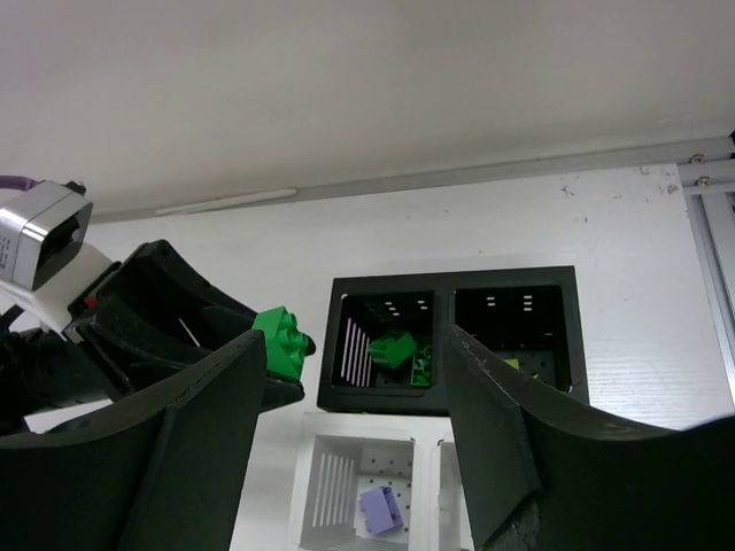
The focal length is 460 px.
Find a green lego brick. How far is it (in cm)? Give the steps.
Position in the image: (287, 343)
Opposite edges: (271, 309), (297, 379)
Apparent size = √((297 − 271)² + (379 − 309)²) = 75 px
Actual size ≈ 4.5 cm
Depth = focal length × actual size / apparent size = 460 × 4.5 / 75 = 27.6 cm
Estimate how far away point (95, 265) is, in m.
0.260
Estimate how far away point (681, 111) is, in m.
0.463
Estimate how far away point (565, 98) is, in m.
0.462
